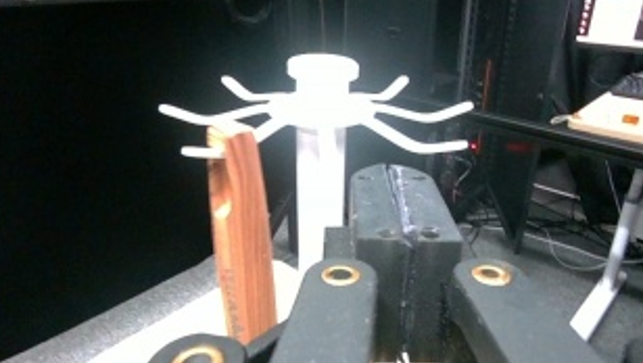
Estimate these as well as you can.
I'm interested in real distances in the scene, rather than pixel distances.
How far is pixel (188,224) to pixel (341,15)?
about 890mm
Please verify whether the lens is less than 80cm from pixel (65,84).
no
